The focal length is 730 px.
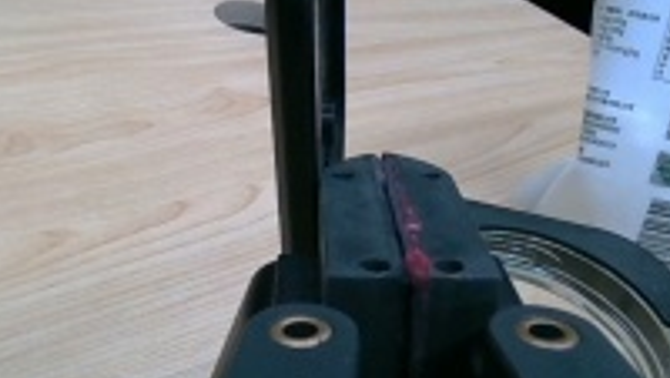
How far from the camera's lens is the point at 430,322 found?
0.08 meters

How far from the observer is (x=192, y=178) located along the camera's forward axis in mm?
299

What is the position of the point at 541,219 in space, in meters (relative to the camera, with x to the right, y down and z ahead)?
(0.051, 0.007, 0.183)

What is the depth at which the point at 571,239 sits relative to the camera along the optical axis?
7.05 inches

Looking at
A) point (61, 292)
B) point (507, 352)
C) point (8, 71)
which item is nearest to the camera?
point (507, 352)

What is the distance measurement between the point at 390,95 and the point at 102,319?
21.9 centimetres

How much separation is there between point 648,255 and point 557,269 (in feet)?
0.07

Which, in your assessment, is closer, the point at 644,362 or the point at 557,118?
the point at 644,362

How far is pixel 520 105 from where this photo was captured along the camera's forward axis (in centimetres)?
42.5

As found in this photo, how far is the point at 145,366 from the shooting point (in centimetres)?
22.0

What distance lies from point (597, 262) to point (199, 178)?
0.17m

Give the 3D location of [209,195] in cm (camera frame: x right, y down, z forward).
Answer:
(-5.1, 0.3, 29.3)

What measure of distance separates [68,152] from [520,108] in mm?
253

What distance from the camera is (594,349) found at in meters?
0.07

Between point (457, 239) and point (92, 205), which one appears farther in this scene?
point (92, 205)

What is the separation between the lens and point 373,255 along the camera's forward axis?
0.275ft

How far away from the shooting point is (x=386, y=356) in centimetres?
8.1

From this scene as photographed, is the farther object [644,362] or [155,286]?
[155,286]

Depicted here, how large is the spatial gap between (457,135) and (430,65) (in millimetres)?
80

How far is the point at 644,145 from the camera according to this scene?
10.57 inches

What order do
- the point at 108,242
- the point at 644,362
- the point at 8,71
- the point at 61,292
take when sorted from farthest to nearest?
the point at 8,71, the point at 108,242, the point at 61,292, the point at 644,362

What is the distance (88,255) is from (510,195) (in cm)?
19.4

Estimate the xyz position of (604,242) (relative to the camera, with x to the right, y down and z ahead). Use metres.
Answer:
(0.066, 0.013, 0.180)
